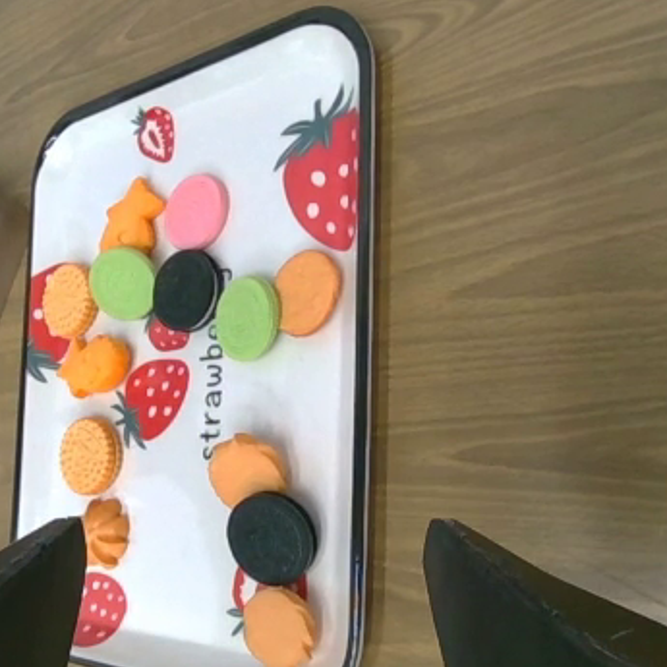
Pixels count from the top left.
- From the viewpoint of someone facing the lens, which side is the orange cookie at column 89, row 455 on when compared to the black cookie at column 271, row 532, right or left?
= right
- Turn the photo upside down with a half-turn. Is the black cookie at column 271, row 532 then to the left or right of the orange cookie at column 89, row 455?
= left
